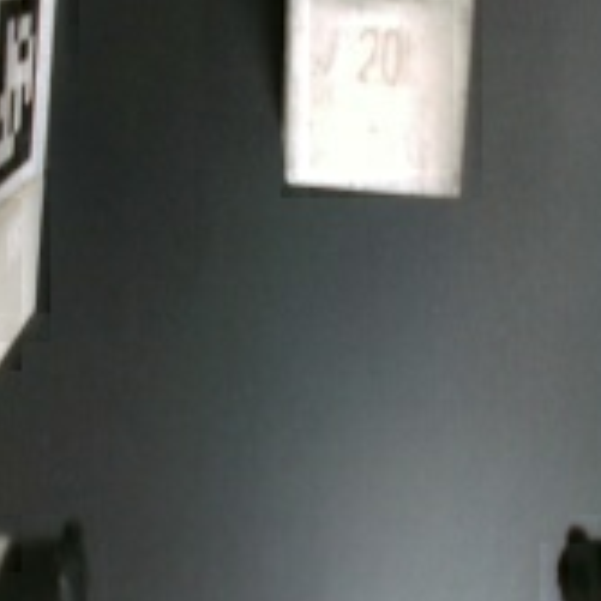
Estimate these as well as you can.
Could you tell me how far apart point <401, 527> and point <124, 502> really are? A rough figure will do.
Answer: approx. 68 mm
Say the depth of point <91, 55>. A rough figure will do.
Answer: approx. 119 mm
How much distance separates the camera from point <545, 494>? A rough figure will do.
Answer: approx. 144 mm
If I'm looking through this camera, how far away is point <124, 502>? A rough figure will do.
Answer: approx. 137 mm
